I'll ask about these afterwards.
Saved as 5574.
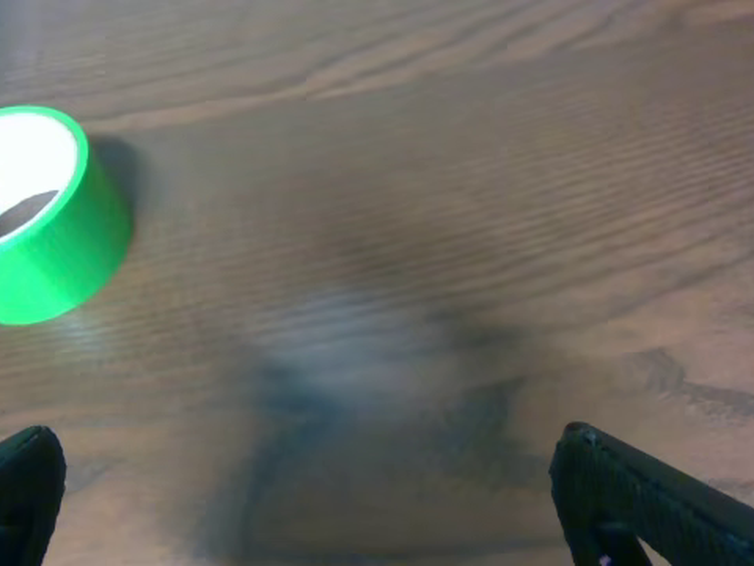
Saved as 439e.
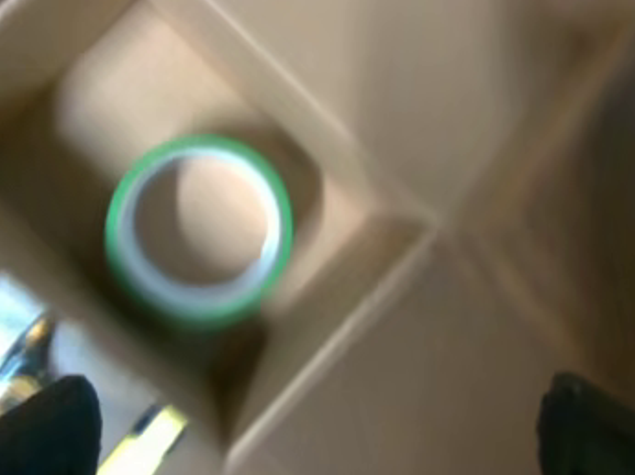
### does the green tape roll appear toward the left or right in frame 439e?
left

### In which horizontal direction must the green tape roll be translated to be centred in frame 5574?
right

